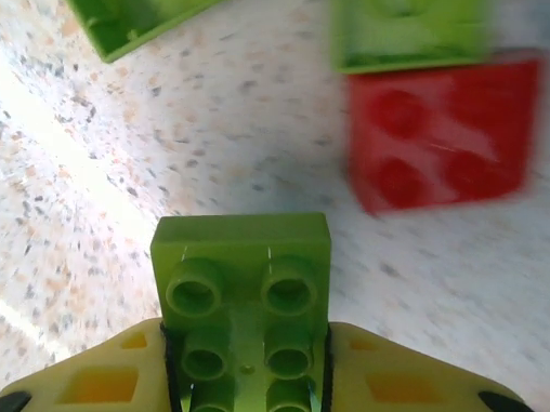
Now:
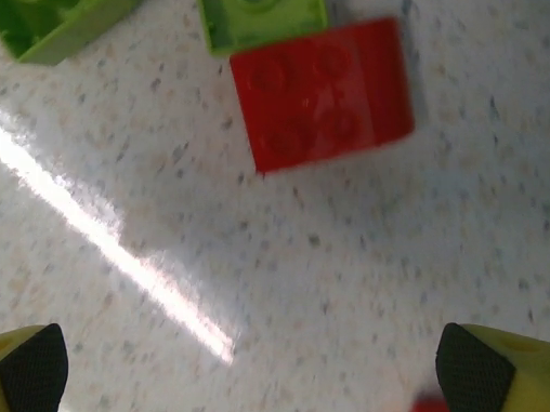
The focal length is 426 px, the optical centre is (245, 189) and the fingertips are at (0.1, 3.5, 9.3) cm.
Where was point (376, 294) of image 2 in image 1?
[438, 325]
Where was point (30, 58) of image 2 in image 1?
[117, 53]
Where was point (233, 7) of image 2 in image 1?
[367, 14]
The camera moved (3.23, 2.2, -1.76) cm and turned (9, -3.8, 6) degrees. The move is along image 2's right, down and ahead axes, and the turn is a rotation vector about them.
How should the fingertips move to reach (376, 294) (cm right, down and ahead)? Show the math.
Match in image 1: (438, 325)
Lens distortion: small
Corrected for the turn = (438, 325) rotated by (-9, 3.8, -6) degrees = (505, 384)
Shift in x = 505 − 376 = 129 px
Pixels from centre = 505 − 245 = 260 px
Depth = (focal length × move right − pixels from centre × move ahead) / shift = (426 × 3.23 − 260 × (-1.76)) / 129 = (1375.98 − (-457.6)) / 129 = 1833.58 / 129 = 14.2 cm
Right of the camera = (x − centre x) × depth / focal length = (376 − 245) × 14.2 / 426 = 4.4 cm
Down from the camera = (y − centre y) × depth / focal length = (294 − 189) × 14.2 / 426 = 3.5 cm
Offset = (right, down, depth) − fingertips = (4.4, 3.5, 14.2) − (0.1, 3.5, 9.3) = (4.3, 0.0, 4.9) cm
If I closed now, would that point be between the fingertips? no
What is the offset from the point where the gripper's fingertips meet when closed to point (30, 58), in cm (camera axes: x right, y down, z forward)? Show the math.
Match in image 1: (117, 53)
Lens distortion: small
Corrected for the turn = (117, 53) rotated by (-9, 3.8, -6) degrees = (142, 137)
Shift in x = 142 − 30 = 112 px
Pixels from centre = 142 − 245 = -103 px
Depth = (focal length × move right − pixels from centre × move ahead) / shift = (426 × 3.23 − (-103) × (-1.76)) / 112 = (1375.98 − 181.28) / 112 = 1194.7 / 112 = 10.7 cm
Right of the camera = (x − centre x) × depth / focal length = (30 − 245) × 10.7 / 426 = -5.4 cm
Down from the camera = (y − centre y) × depth / focal length = (58 − 189) × 10.7 / 426 = -3.3 cm
Offset = (right, down, depth) − fingertips = (-5.4, -3.3, 10.7) − (0.1, 3.5, 9.3) = (-5.5, -6.8, 1.4) cm
If I closed now, would that point be between the fingertips? no
